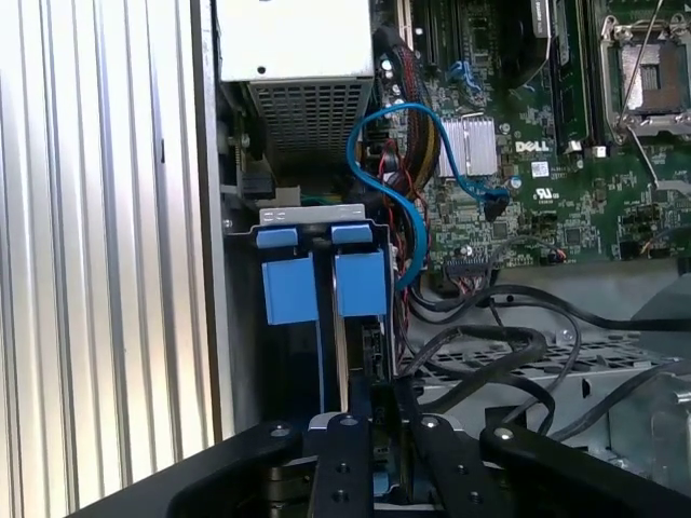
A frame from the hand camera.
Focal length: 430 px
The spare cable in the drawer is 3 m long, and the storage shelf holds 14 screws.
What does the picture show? A black gripper reaches into an open Dell computer case with a green circuit board, loose cables and blue tabs, beside a ridged metal surface.
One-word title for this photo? Electronics
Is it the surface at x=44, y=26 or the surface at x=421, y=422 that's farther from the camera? The surface at x=44, y=26 is the farther one.
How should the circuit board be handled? By its edges, with static protection
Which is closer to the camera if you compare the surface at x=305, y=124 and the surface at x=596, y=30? The closer one is the surface at x=305, y=124.
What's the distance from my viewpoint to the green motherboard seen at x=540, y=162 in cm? I'd estimate 32.6 cm.
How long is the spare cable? 3 m
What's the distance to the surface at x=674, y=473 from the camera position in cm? Maybe 19.2 cm.
